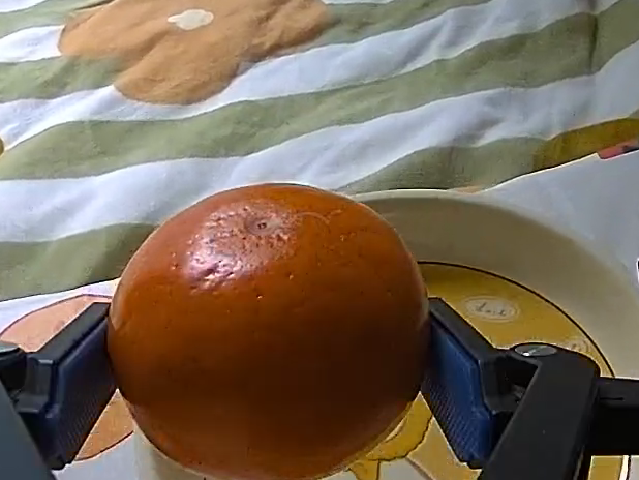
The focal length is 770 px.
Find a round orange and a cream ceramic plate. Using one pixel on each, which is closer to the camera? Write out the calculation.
Round orange: pixel (269, 336), depth ~ 11.3 cm
Cream ceramic plate: pixel (499, 243), depth ~ 31.6 cm
Comparison: 11.3 < 31.6
Closer: round orange
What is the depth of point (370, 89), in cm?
73.3
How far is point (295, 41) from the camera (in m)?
0.80
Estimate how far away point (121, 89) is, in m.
0.76
